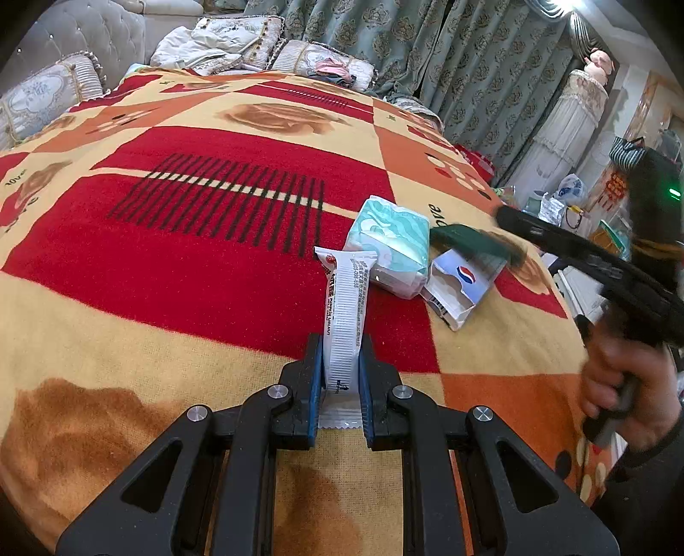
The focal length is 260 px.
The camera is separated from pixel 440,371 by one hundred forty-two millimetres.
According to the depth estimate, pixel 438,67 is one thousand three hundred eighty millimetres from the camera.
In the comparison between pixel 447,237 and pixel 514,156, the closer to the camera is pixel 447,237.
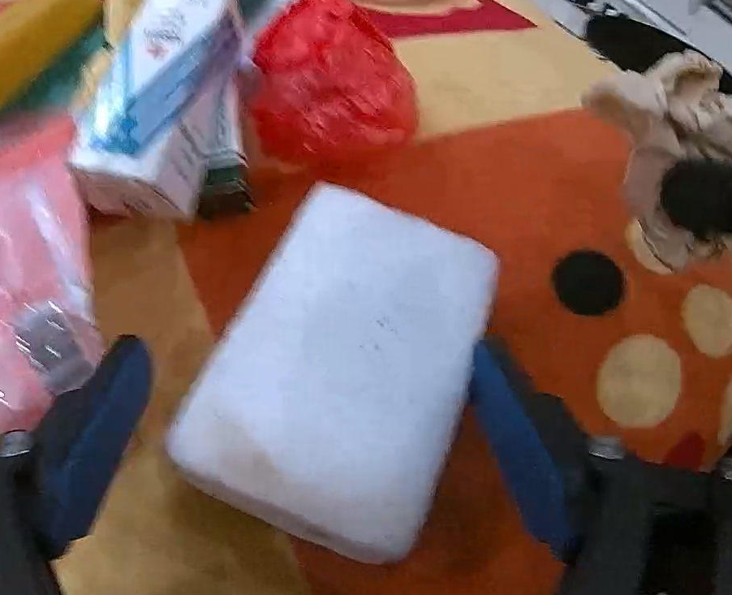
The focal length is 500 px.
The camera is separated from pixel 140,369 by one hundred one millimetres.
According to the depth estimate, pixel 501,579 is one hundred thirteen millimetres from the camera.
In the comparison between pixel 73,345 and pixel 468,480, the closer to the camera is pixel 73,345.
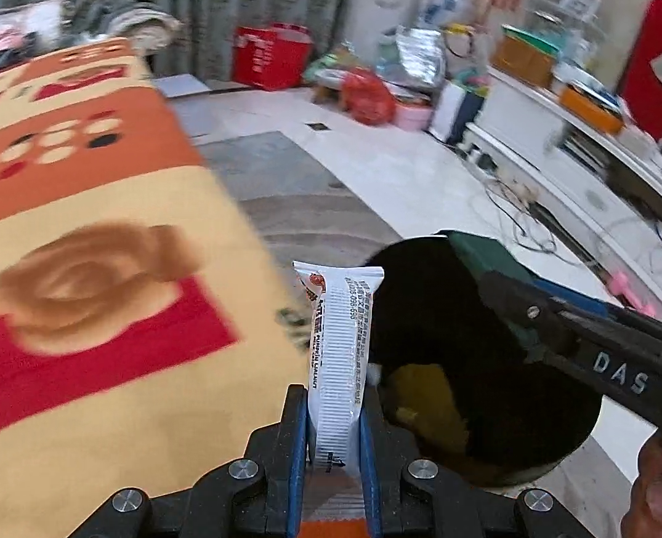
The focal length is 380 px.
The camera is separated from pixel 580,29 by one thousand two hundred seven millimetres.
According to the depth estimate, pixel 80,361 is one hundred fifty-nine millimetres from the camera.
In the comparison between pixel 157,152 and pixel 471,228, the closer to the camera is pixel 157,152.
